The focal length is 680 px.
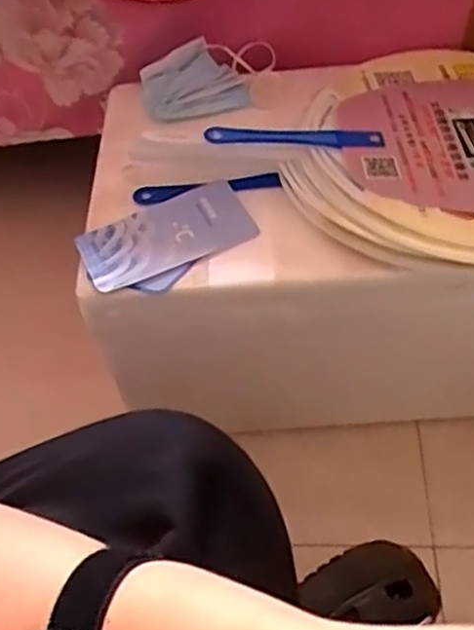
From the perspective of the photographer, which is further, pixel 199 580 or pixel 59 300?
pixel 59 300

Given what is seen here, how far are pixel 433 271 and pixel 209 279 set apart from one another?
5.83 inches

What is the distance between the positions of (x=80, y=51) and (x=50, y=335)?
519 millimetres

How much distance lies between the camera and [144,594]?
0.233 meters

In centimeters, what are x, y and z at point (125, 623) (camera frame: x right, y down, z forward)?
(-3.6, 9.9, 22.5)

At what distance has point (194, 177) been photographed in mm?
507

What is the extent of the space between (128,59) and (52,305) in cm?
47.6

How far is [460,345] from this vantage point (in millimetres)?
527

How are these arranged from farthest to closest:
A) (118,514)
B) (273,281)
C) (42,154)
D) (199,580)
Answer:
1. (42,154)
2. (273,281)
3. (118,514)
4. (199,580)

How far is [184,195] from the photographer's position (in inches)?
19.84

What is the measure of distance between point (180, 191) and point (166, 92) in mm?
114

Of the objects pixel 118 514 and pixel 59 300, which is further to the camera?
pixel 59 300

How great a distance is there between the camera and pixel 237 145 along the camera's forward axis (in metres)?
0.488

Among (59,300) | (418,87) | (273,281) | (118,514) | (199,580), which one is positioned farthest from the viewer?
(59,300)

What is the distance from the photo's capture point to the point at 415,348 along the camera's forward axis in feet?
1.752

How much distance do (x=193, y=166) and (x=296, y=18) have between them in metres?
0.193

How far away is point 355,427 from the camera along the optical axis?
1.985 feet

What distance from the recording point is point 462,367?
0.550 metres

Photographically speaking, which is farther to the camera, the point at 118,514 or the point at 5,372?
the point at 5,372

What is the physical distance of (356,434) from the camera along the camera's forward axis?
60.4 cm

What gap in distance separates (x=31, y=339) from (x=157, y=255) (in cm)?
61.4

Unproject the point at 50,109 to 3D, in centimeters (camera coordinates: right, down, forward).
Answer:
(-18.5, -20.4, 66.8)

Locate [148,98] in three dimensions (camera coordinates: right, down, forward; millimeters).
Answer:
(-76, -186, 578)
